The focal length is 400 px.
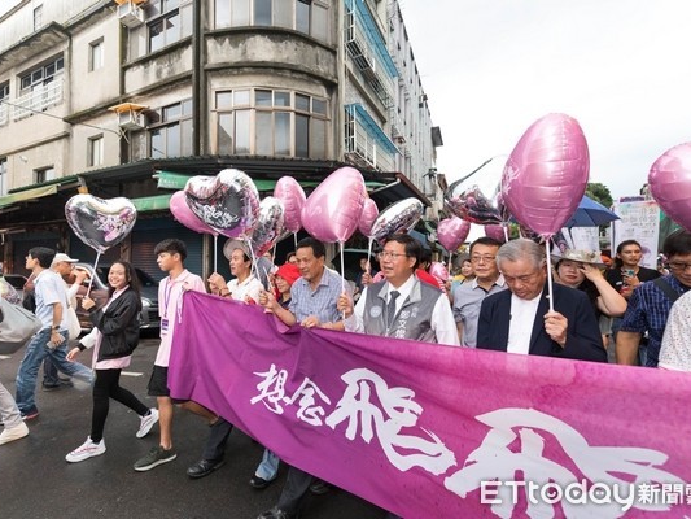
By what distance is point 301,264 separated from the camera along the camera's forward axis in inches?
118

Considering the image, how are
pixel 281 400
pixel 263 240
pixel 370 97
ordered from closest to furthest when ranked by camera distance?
pixel 281 400 < pixel 263 240 < pixel 370 97

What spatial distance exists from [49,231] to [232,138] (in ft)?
31.5

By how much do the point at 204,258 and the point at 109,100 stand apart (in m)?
7.02

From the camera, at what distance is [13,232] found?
15.8 m

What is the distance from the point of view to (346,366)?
2.39 metres

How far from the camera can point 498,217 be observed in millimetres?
3891

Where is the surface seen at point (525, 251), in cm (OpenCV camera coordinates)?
(93, -4, 212)

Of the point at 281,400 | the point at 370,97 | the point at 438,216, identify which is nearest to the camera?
the point at 281,400

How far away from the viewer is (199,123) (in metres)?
11.2

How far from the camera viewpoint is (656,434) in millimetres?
1538

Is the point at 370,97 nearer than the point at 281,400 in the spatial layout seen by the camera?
No

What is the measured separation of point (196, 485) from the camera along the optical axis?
2.93 m

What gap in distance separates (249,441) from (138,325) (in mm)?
1461

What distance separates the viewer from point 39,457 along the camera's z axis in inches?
131

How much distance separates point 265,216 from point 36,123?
59.1 ft

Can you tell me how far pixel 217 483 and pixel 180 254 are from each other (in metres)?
1.84

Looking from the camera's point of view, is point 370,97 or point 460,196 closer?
point 460,196

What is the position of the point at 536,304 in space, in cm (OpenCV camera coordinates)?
(101, 24, 219)

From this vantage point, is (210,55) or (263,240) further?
(210,55)

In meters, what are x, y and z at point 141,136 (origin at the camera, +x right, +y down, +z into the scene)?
(-6.61, -3.98, 12.76)

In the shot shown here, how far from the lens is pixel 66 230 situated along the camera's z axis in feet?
47.6

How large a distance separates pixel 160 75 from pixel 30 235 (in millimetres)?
9665
